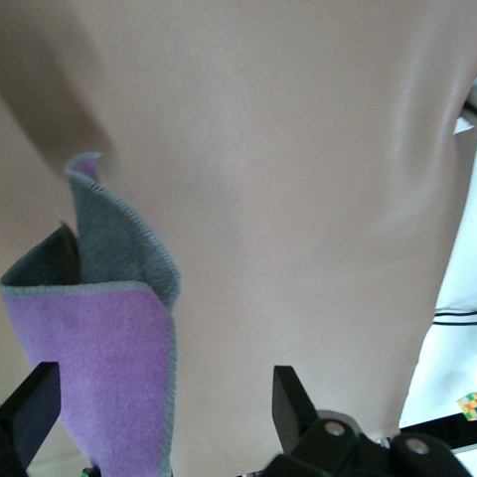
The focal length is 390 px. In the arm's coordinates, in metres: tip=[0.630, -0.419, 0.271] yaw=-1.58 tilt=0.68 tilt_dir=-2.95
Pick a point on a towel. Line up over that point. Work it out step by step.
Towel: pixel (91, 297)
Going straight down, the gripper lands at: (157, 321)
Gap right in the picture: about -0.031 m
Gap up in the picture: about 0.007 m
Picture right, in the arm's axes = (cos(yaw), sin(yaw)) = (cos(-1.58), sin(-1.58)) = (-0.009, -1.000)
Picture up, in the arm's axes = (-sin(yaw), cos(yaw)) = (1.000, -0.009)
Move = gap right * picture right + gap up * picture up = -0.031 * (-0.009, -1.000) + 0.007 * (1.000, -0.009) = (0.007, 0.031) m
Target = tip + move = (0.630, -0.419) + (0.007, 0.031) = (0.637, -0.388) m
Distance to move = sqrt(0.007^2 + 0.031^2) = 0.032 m
Lined up already (within 0.02 m)? 0.032 >= 0.02, so no
